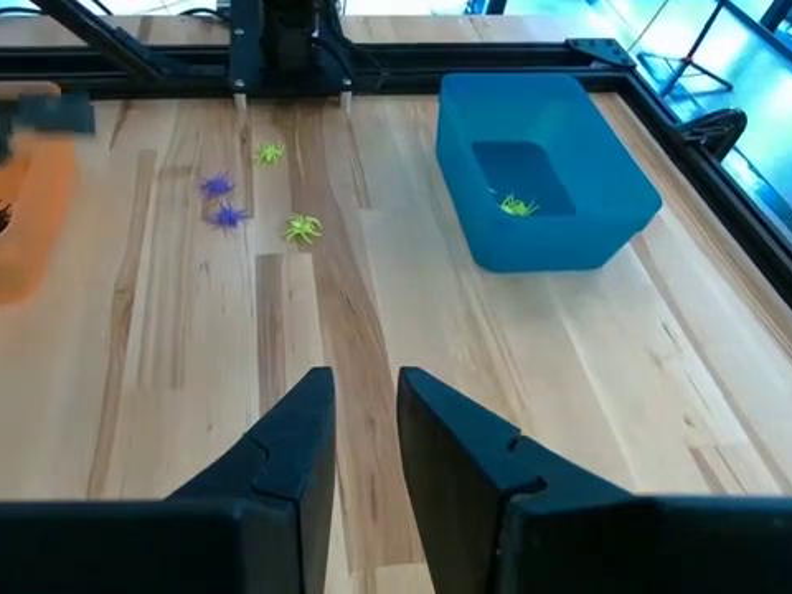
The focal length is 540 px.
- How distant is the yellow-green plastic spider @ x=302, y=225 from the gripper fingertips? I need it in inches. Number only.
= 13.5
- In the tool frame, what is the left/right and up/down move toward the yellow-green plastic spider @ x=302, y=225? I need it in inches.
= left: 1.1, then down: 1.8
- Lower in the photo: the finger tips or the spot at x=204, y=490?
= the spot at x=204, y=490
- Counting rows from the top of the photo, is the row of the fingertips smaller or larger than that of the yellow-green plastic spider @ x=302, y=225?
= larger
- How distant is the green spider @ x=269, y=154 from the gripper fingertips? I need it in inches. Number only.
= 16.6
